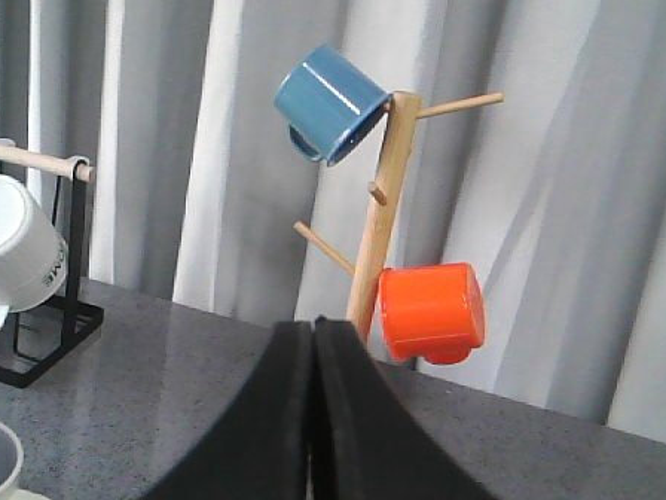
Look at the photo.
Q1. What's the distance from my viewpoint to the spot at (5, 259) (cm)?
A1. 54.2 cm.

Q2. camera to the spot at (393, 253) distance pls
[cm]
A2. 70.9 cm.

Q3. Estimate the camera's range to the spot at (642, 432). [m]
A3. 0.713 m.

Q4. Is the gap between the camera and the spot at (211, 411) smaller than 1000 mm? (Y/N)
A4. Y.

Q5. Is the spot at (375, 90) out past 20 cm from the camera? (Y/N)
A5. Y.

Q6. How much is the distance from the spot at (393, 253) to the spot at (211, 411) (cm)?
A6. 22.3 cm.

